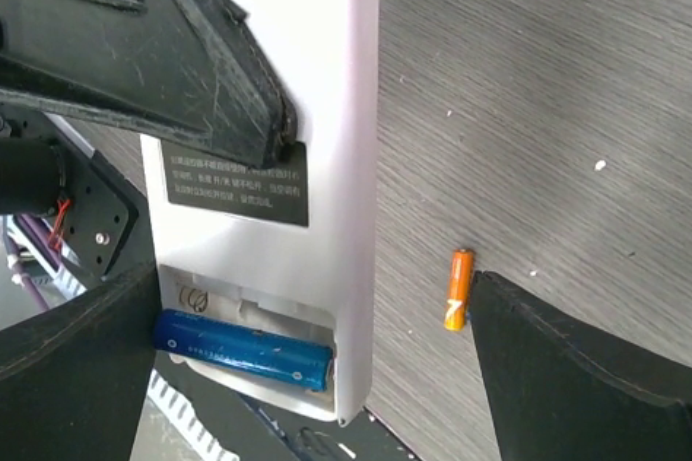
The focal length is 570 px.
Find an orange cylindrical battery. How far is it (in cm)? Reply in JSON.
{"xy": [462, 266], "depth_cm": 30.0}
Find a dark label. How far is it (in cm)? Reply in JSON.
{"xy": [209, 183], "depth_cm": 11.9}
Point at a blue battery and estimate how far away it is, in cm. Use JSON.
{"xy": [281, 358], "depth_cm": 12.2}
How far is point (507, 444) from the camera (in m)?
0.118
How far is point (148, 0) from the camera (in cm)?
9.9
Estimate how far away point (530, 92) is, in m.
0.285
